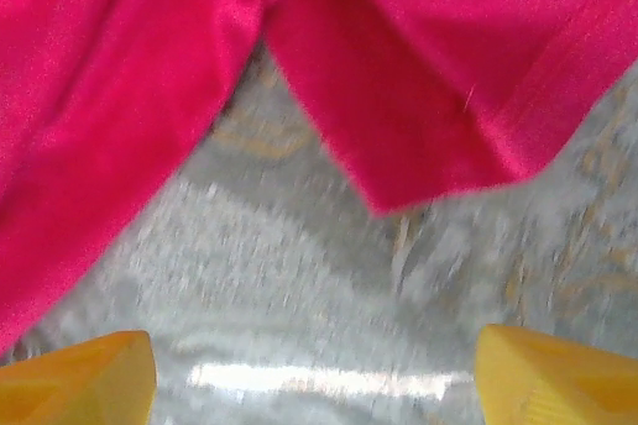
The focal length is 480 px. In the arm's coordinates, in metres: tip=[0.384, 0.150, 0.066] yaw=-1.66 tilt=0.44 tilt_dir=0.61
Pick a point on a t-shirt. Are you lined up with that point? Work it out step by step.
T-shirt: pixel (99, 57)
Spot straight below the gripper: (362, 271)
Gap right in the image ~ -0.077 m
Gap up in the image ~ 0.064 m
Image right, in the arm's axes = (cos(yaw), sin(yaw)) = (cos(-1.66), sin(-1.66)) = (-0.089, -0.996)
Image up, in the arm's axes = (-sin(yaw), cos(yaw)) = (0.996, -0.089)
Move = gap right * image right + gap up * image up = -0.077 * (-0.089, -0.996) + 0.064 * (0.996, -0.089) = (0.071, 0.071) m
New position = tip + move = (0.384, 0.150) + (0.071, 0.071) = (0.455, 0.221) m
Length of the move = sqrt(0.071**2 + 0.071**2) = 0.100 m
Lined up (within 0.02 m)? 0.100 >= 0.02, so no
